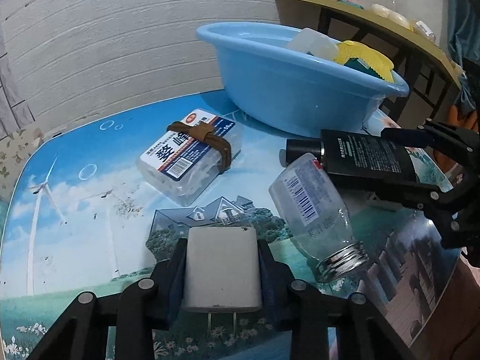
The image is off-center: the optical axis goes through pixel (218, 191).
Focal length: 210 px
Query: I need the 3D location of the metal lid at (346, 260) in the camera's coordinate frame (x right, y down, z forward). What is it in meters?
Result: (0.069, 0.038, 0.095)
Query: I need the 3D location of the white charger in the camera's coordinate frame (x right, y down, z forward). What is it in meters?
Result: (0.001, 0.034, 0.100)
